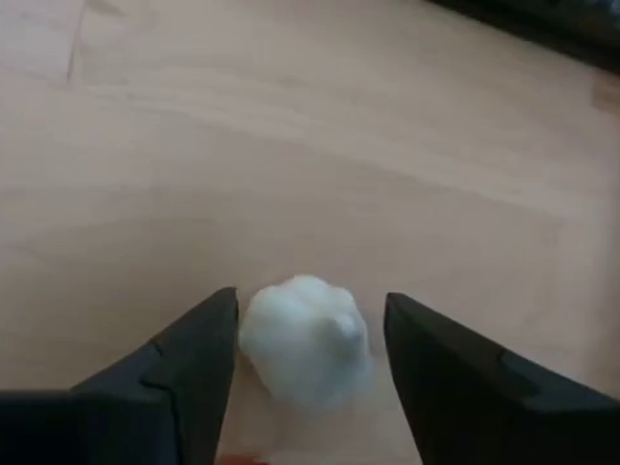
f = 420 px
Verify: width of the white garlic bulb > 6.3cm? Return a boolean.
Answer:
false
